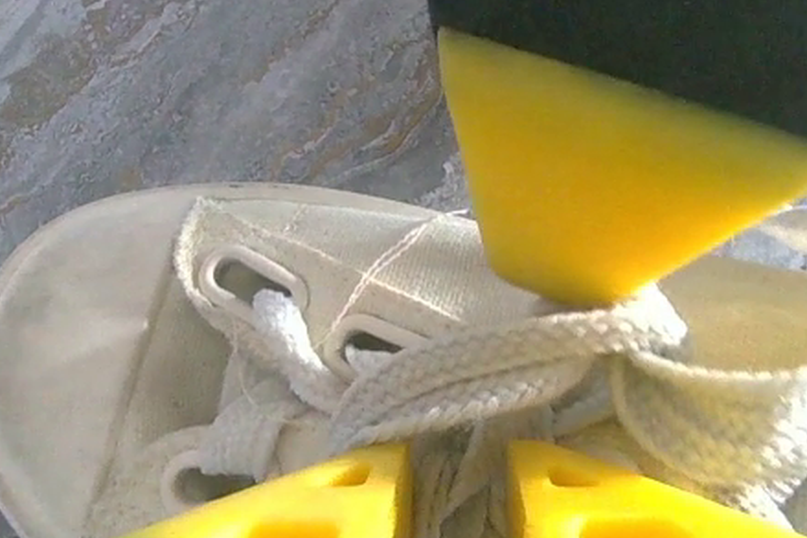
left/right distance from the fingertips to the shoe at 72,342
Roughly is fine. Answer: 7 centimeters left
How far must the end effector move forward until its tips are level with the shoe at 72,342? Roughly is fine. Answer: 4 centimeters
